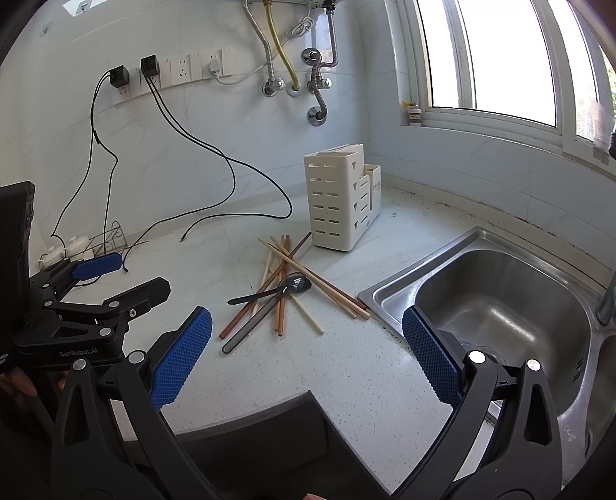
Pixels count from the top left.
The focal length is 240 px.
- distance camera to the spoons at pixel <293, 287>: 12.9in
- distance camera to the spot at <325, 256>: 16.3in
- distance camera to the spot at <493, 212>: 17.7in
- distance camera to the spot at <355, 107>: 28.0in
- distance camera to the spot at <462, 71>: 17.7in
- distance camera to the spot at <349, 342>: 9.7in
